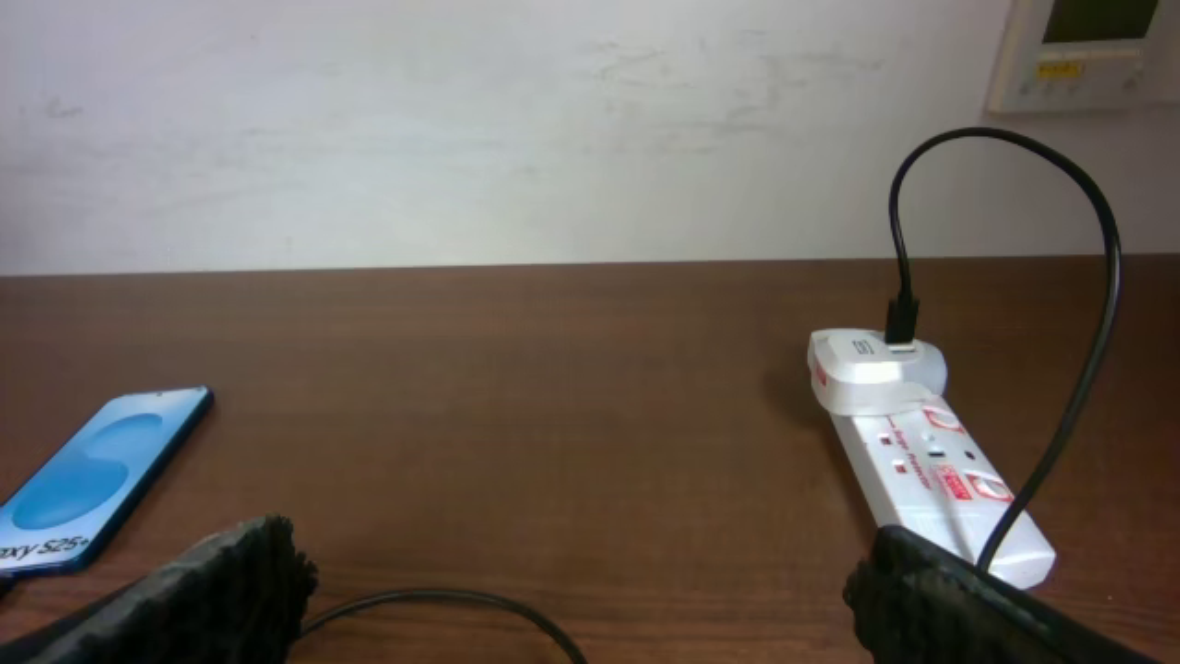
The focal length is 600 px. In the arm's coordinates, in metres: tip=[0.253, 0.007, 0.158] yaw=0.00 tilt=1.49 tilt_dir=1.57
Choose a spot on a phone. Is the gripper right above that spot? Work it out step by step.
Phone: pixel (63, 515)
Going straight down, the gripper lands: below the picture
Offset right in the picture ≈ -0.305 m
Offset up in the picture ≈ 0.174 m
Picture right, in the arm's axes = (cos(yaw), sin(yaw)) = (cos(0.00), sin(0.00)) = (1.000, 0.000)
Picture up, in the arm's axes = (-sin(yaw), cos(yaw)) = (0.000, 1.000)
Move = offset right * picture right + offset up * picture up = -0.305 * (1.000, 0.000) + 0.174 * (0.000, 1.000) = (-0.305, 0.174) m
Target = tip + move = (0.253, 0.007) + (-0.305, 0.174) = (-0.052, 0.181) m
Distance to move = sqrt((-0.305)^2 + 0.174^2) = 0.351 m
Lined up (within 0.02 m)? 0.351 >= 0.02, so no
